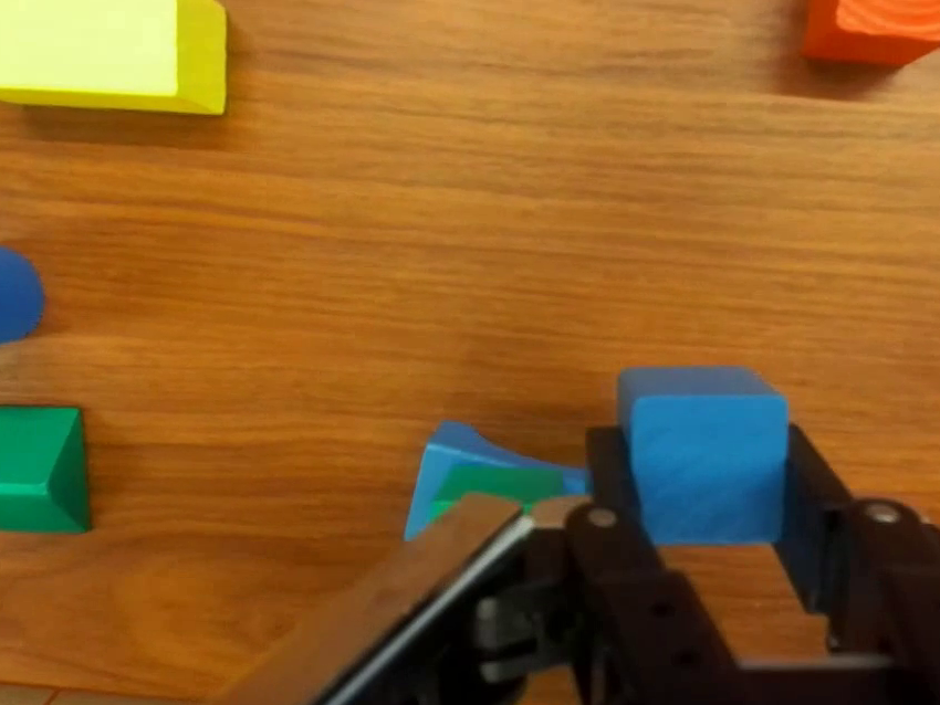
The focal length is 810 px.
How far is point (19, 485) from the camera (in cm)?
23.1
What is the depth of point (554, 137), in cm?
22.8
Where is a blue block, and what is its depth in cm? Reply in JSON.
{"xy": [702, 414], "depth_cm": 15.9}
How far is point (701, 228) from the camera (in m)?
0.230
